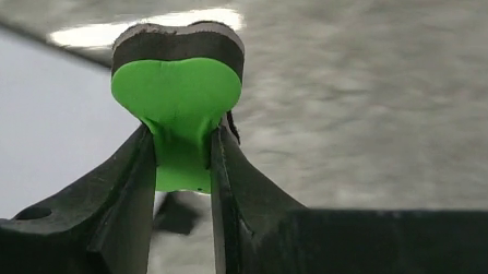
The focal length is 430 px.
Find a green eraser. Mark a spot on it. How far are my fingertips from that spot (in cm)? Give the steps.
Where the fingertips would meet: pixel (183, 136), depth ~ 14.9 cm
Green eraser: pixel (176, 74), depth ~ 11.4 cm
Forward = object depth - fingertip depth = 11.4 - 14.9 = -3.5 cm
Right of the fingertips ~ -0.1 cm
Down from the fingertips ~ -2.1 cm
Total distance = sqrt(forward**2 + right**2 + down**2) = sqrt((-3.5)**2 + (-0.1)**2 + (-2.1)**2) = 4.1 cm
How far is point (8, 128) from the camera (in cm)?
24.7
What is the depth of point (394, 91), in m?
0.287
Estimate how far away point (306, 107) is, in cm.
30.3
